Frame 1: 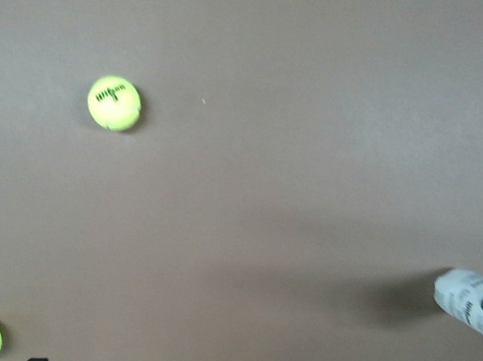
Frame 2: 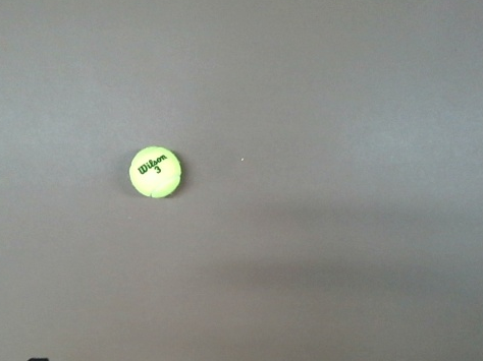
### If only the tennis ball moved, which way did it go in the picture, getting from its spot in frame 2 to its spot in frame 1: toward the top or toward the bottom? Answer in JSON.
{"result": "toward the top"}

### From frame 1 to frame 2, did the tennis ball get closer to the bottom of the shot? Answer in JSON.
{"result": "yes"}

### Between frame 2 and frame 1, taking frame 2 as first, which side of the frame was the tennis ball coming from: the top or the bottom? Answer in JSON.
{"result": "the bottom"}

